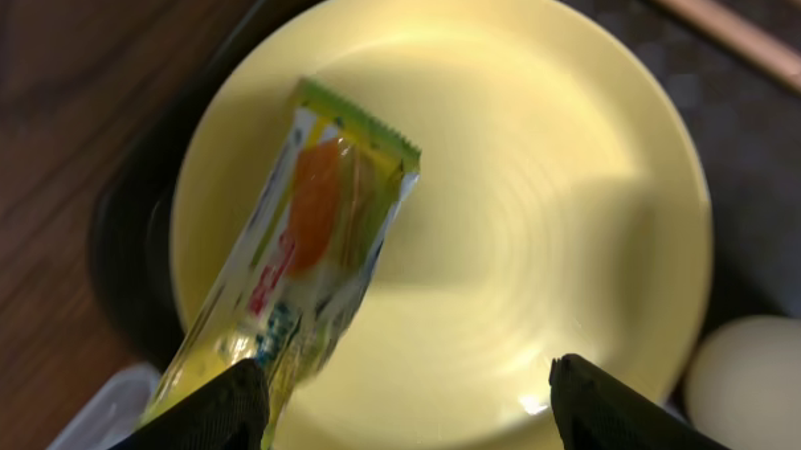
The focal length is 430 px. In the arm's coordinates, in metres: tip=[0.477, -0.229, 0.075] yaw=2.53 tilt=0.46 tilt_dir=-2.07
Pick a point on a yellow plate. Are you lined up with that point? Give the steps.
Yellow plate: at (547, 254)
Spot straight below the gripper: (412, 314)
Gap right in the image ≈ 0.052 m
Gap up in the image ≈ 0.024 m
Image right, in the arm's axes = (cos(yaw), sin(yaw)) = (cos(2.53), sin(2.53)) = (-0.819, 0.574)
Image up, in the arm's axes = (-sin(yaw), cos(yaw)) = (-0.574, -0.819)
Move = gap right × image right + gap up × image up = 0.052 × (-0.819, 0.574) + 0.024 × (-0.574, -0.819) = (-0.056, 0.010) m
Goal = tip + move = (0.477, -0.229) + (-0.056, 0.010) = (0.421, -0.219) m
Distance to move = √((-0.056)² + 0.010²) = 0.057 m
Lined up (within 0.02 m)? 0.057 ≥ 0.02, so no
